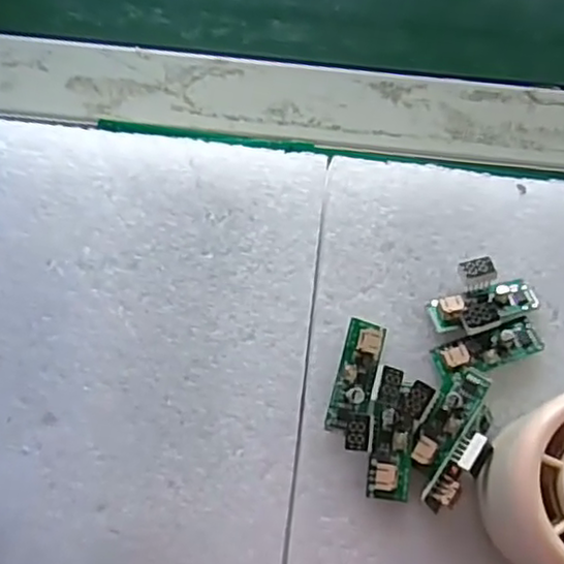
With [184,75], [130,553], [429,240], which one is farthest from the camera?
[184,75]

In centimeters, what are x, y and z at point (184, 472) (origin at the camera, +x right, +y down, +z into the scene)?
(-3.3, 6.4, 23.9)

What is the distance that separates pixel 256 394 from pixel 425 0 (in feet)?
0.684

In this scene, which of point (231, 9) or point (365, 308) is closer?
point (365, 308)

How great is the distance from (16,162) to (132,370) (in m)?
0.093

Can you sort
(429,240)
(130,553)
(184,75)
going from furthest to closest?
(184,75)
(429,240)
(130,553)

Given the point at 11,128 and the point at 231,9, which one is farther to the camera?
the point at 231,9

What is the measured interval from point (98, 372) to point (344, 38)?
0.190m

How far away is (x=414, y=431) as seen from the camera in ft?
0.768

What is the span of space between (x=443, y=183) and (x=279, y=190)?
0.208ft

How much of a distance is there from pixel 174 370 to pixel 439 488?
9.9 cm

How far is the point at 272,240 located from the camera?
25.9 centimetres

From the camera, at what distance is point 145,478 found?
239 mm

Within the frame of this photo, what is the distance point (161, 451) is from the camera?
241 mm

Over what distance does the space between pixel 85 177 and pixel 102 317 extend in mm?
55

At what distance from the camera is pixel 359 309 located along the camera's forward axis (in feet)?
0.824

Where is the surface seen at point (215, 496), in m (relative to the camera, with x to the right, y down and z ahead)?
(-0.022, 0.072, 0.237)

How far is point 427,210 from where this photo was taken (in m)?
0.261

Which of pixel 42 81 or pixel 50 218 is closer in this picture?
pixel 50 218

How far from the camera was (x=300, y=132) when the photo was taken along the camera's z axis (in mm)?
308

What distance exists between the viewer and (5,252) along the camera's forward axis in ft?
0.857

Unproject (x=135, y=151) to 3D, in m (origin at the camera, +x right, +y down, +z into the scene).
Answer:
(-0.056, -0.050, 0.269)

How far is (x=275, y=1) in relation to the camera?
0.333 meters
